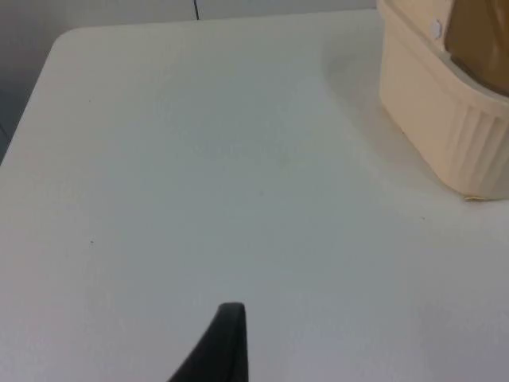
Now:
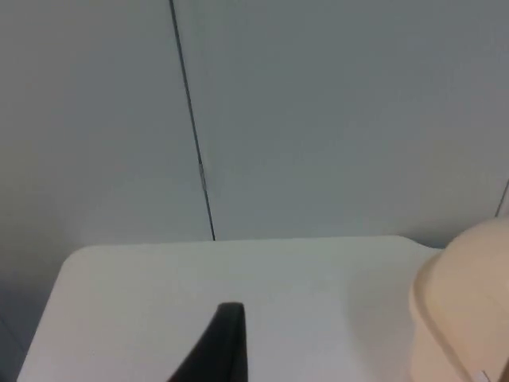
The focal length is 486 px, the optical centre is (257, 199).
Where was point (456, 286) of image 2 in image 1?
out of view
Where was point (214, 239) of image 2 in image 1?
[198, 19]
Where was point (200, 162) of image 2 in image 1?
out of view
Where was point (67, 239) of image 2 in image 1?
[57, 20]
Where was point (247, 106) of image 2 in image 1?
out of view
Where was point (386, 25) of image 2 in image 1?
out of view
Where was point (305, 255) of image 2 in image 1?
[287, 29]
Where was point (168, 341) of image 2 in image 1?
[159, 90]
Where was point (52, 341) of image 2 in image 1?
[50, 93]
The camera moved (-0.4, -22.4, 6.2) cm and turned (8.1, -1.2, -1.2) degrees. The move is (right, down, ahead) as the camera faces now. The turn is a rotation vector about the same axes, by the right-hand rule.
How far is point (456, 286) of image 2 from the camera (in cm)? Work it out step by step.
Match in image 1: out of view, so can't triangulate
Depth by eye ≈ 42.4 cm
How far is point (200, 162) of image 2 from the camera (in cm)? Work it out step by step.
Match in image 1: out of view, so can't triangulate
Depth by eye ≈ 61.9 cm
